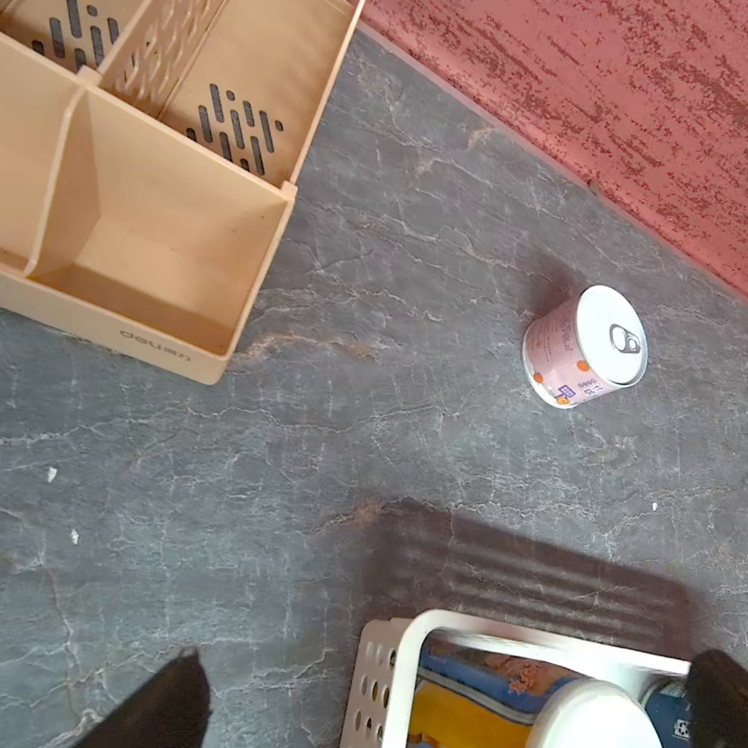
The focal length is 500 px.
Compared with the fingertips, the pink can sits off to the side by 97 mm to the right.
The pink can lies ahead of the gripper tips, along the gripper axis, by 269 mm.
